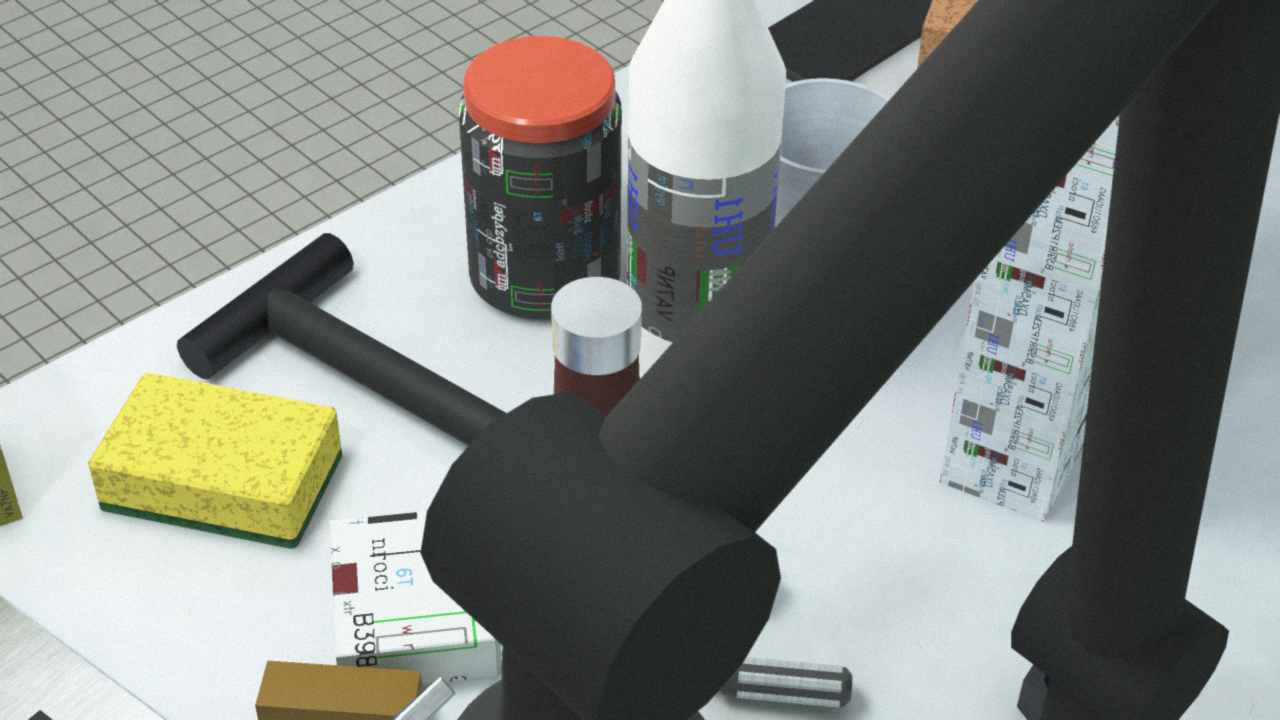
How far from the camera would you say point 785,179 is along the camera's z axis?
106.9 cm

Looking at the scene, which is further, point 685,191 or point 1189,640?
point 685,191

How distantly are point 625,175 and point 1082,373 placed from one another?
1.179 ft

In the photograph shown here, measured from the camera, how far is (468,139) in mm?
1019

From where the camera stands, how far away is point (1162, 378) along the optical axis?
0.590 meters

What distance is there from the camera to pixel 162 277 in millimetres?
2165

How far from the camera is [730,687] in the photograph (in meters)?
0.889

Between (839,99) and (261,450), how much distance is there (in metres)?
0.391

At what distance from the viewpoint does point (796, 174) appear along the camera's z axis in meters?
1.060

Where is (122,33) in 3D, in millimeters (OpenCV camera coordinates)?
(-666, -420, 2508)

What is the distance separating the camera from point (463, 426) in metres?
0.999

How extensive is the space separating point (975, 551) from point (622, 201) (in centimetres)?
32.5

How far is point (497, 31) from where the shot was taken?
252.2 cm

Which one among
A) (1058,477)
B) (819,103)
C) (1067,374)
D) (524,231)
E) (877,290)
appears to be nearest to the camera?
(877,290)

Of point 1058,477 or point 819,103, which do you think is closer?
point 1058,477

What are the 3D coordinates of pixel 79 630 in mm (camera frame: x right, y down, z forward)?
(-266, 128, 925)
